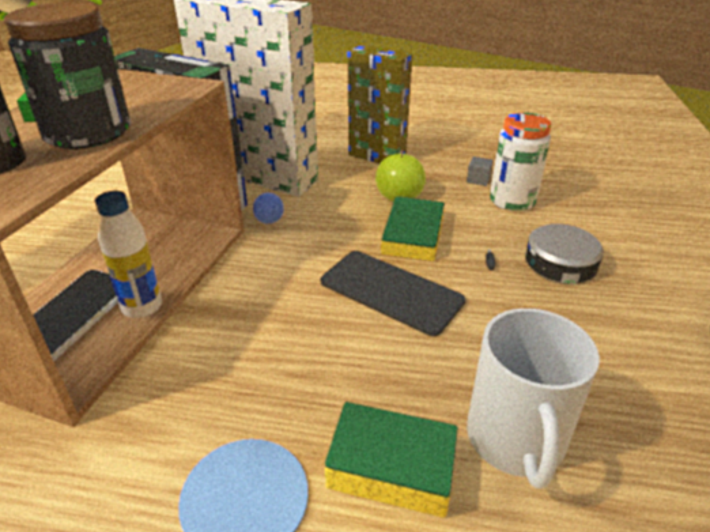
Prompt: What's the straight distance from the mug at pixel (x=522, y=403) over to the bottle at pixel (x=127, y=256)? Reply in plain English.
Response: The segment joining the mug at pixel (x=522, y=403) and the bottle at pixel (x=127, y=256) has a length of 394 mm.

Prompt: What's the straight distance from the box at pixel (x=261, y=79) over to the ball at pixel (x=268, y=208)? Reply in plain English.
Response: The segment joining the box at pixel (x=261, y=79) and the ball at pixel (x=268, y=208) has a length of 175 mm.

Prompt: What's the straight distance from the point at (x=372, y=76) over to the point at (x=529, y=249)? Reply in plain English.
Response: The segment joining the point at (x=372, y=76) and the point at (x=529, y=249) has a length of 356 mm.

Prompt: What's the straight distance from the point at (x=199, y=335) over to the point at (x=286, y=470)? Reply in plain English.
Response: The segment joining the point at (x=199, y=335) and the point at (x=286, y=470) has a length of 193 mm.

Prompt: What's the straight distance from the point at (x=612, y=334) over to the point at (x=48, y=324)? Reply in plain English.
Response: The segment joining the point at (x=612, y=334) and the point at (x=48, y=324) has a length of 597 mm.

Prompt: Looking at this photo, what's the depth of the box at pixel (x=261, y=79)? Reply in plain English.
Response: From the viewpoint of this photo, the box at pixel (x=261, y=79) is 730 mm away.

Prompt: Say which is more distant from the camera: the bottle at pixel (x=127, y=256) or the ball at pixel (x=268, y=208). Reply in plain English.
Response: Comparing the ball at pixel (x=268, y=208) and the bottle at pixel (x=127, y=256), the more distant object is the ball.

